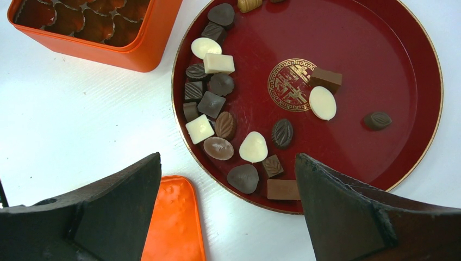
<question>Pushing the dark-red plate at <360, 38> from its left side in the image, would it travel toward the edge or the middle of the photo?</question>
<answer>The edge.</answer>
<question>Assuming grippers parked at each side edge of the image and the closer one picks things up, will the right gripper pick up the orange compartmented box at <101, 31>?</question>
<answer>No.</answer>
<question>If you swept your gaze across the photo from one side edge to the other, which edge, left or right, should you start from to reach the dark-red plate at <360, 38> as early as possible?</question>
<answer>Right.</answer>
